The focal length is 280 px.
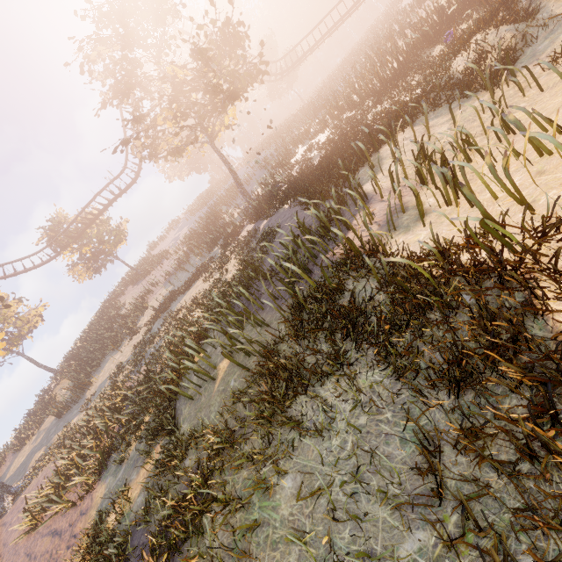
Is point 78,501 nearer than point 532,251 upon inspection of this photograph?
No

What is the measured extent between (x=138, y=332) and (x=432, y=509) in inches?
961

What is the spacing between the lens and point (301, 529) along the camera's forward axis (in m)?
3.23

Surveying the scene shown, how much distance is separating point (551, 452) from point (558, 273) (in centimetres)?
180

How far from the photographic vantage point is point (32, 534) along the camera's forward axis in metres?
10.1

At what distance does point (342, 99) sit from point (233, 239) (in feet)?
50.7

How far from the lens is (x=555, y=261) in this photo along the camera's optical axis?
2.86 meters

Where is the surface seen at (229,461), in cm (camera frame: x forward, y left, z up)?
(457, 84, -294)

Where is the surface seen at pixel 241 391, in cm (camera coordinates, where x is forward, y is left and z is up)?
(564, 78, -221)

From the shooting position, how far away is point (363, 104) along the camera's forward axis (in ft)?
59.8

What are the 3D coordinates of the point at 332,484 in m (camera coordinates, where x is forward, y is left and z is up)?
(3.31, -0.61, -2.40)

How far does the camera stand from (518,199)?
407cm

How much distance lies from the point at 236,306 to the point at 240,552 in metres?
7.53

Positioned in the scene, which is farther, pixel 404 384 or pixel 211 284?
pixel 211 284

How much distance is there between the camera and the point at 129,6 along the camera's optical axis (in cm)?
1527

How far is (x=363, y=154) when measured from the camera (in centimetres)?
1146

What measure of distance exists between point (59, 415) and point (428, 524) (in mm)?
28750

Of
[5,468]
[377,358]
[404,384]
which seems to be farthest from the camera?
[5,468]

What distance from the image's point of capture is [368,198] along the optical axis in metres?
8.50

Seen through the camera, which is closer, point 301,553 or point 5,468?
point 301,553

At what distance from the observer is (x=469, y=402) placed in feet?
10.3

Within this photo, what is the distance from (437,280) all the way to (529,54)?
9.29 m

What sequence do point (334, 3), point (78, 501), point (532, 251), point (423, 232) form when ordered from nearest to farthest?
point (532, 251) < point (423, 232) < point (78, 501) < point (334, 3)
